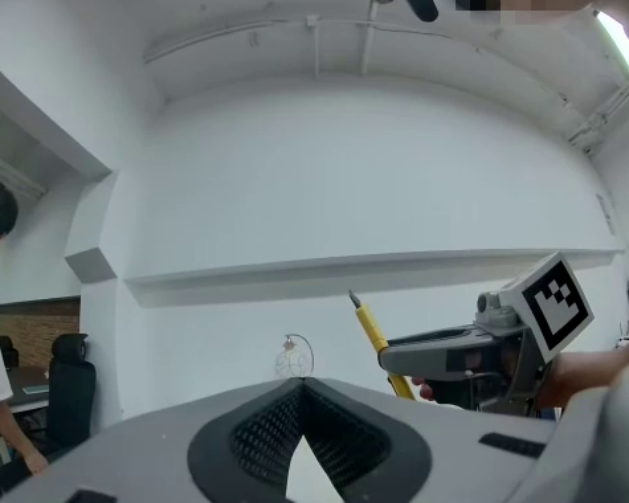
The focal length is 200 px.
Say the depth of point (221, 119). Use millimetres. 1194 millimetres
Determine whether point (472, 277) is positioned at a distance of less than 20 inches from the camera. no
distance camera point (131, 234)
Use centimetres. 93.3 centimetres
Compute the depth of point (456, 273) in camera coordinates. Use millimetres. 981 millimetres
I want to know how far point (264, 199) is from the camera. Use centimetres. 95.5 centimetres
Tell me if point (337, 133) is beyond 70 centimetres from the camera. yes
